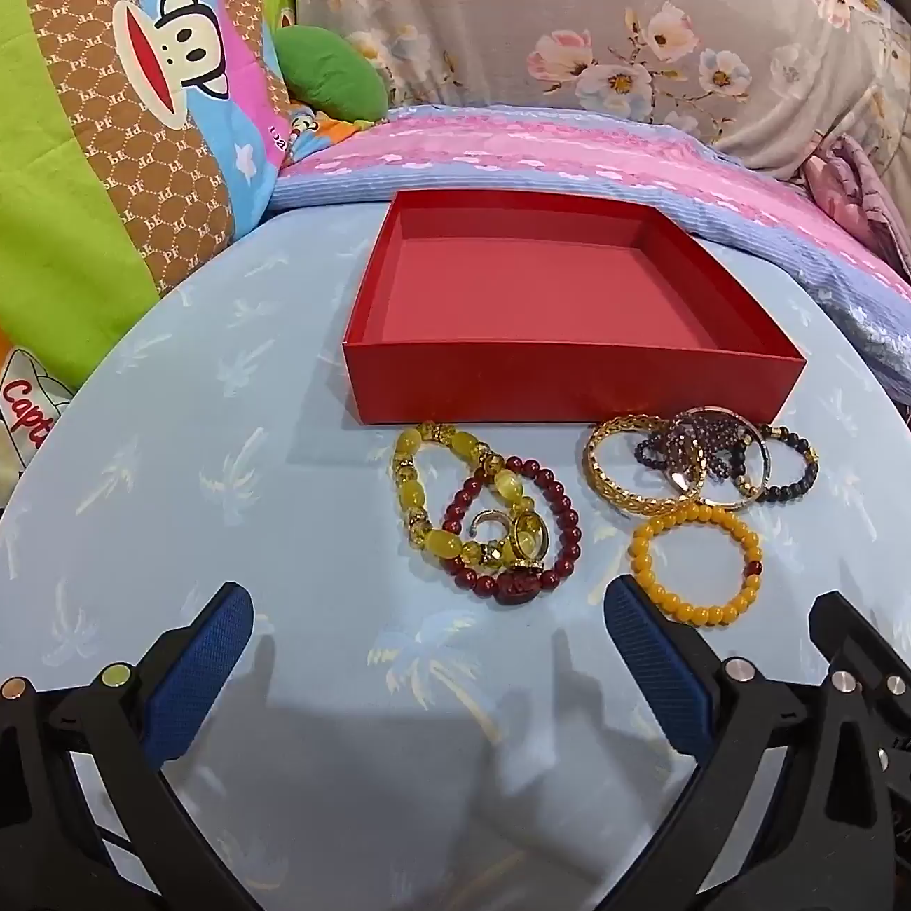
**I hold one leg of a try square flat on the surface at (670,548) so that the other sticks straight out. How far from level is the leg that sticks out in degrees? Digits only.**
90

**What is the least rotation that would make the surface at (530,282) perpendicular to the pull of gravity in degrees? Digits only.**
1

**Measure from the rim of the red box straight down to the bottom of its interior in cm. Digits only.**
5

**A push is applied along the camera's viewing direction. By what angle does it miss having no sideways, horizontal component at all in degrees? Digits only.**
40

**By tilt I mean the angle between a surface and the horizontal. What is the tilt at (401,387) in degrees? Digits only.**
88

